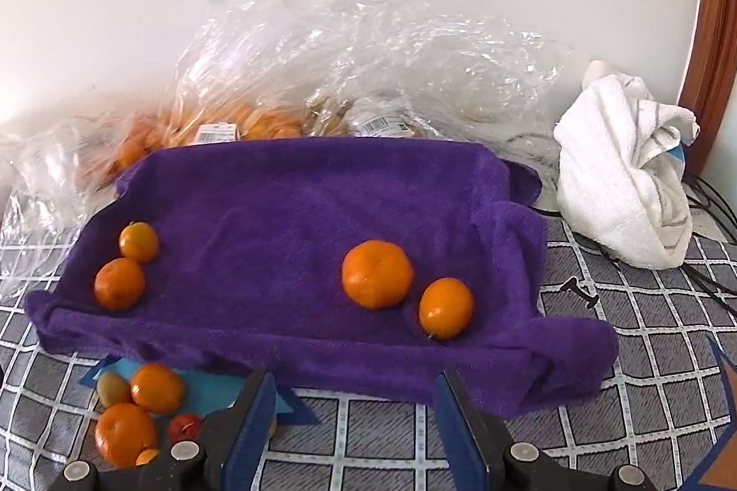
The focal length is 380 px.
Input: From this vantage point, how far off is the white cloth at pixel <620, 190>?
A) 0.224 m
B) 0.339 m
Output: A) 0.224 m
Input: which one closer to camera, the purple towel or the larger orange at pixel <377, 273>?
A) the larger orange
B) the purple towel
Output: A) the larger orange
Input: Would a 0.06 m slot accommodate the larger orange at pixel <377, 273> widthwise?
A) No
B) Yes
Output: B) Yes
